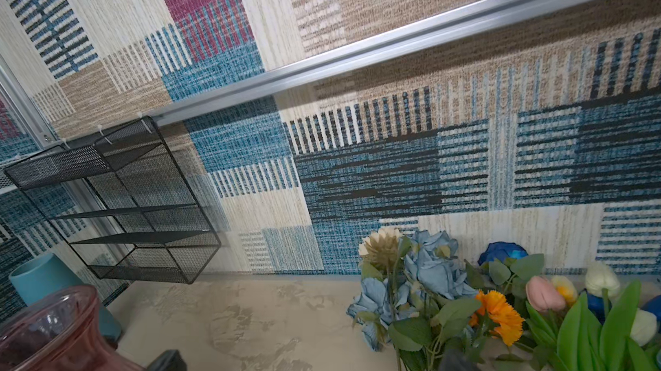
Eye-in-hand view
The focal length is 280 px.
To put the white tulip located at (599, 277) dead centre, is aiming the camera a bit more to the right the correct fix?
(A) yes (B) no
Answer: A
If the image centre were the origin and the x-axis pointed right, would the orange bloom located at (501, 313)'s x value be positive or negative?
(A) negative (B) positive
Answer: B
